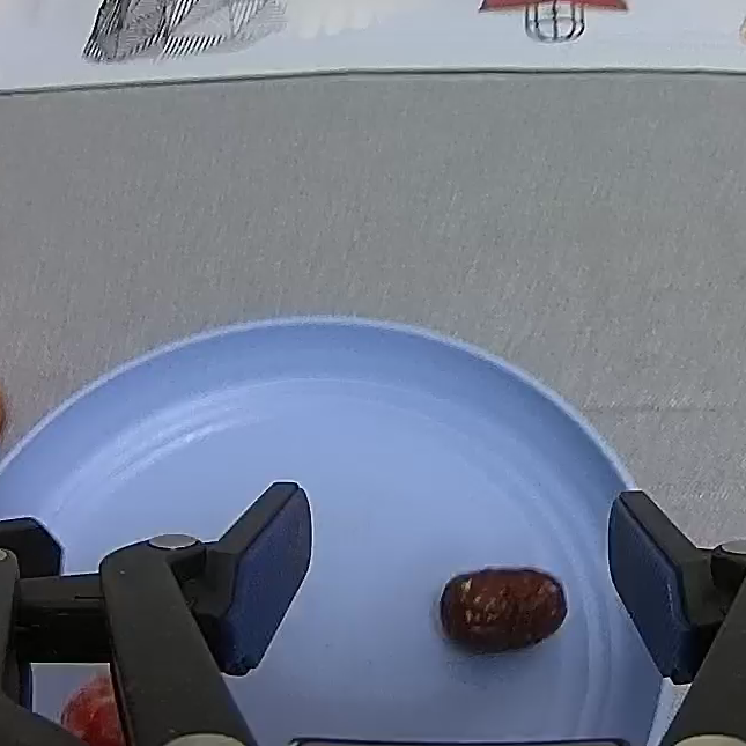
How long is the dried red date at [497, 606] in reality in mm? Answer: 32
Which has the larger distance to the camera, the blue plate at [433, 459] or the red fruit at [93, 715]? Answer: blue plate
